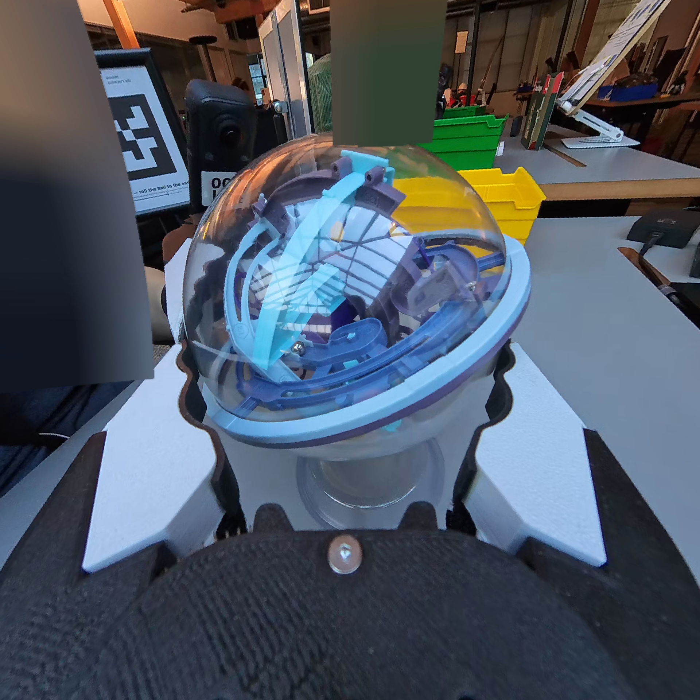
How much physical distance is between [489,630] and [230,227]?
0.435 feet

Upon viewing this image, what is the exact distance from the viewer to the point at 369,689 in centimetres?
3.7

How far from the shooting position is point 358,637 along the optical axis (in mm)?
41

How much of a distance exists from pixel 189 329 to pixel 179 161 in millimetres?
854

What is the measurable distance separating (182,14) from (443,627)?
26.468 feet

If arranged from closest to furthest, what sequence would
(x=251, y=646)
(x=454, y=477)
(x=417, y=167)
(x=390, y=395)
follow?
(x=251, y=646) < (x=390, y=395) < (x=417, y=167) < (x=454, y=477)

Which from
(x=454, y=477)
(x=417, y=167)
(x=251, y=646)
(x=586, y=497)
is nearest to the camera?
(x=251, y=646)

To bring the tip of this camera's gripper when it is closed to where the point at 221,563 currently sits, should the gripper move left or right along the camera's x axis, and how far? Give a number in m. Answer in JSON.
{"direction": "left", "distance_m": 0.020}

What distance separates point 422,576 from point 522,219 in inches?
17.53

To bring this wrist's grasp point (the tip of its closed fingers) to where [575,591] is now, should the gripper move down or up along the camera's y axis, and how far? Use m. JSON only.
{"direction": "down", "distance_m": 0.053}

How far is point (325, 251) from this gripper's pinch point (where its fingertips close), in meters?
0.056

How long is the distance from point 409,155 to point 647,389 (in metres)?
0.291

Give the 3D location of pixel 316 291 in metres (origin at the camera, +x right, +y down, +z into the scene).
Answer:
(-0.011, -0.020, 0.100)

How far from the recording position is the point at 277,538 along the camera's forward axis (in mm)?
52

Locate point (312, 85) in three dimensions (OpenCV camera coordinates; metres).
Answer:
(-0.103, -0.723, 0.803)

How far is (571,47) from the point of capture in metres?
4.818

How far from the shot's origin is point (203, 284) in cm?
11.5

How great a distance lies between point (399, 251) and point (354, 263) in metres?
0.016

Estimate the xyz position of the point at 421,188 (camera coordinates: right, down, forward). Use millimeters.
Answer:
(27, -61, 112)

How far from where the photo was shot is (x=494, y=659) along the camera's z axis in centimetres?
4.0

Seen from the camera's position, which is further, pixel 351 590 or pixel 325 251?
pixel 325 251

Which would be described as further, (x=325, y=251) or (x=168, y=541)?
(x=325, y=251)

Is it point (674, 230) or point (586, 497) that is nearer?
point (586, 497)

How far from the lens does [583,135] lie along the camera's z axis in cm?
101.1

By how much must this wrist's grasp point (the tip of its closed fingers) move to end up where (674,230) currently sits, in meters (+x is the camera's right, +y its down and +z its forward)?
(0.482, -0.164, 0.282)

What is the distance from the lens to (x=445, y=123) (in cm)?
63.4

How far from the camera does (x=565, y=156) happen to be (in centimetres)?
76.0
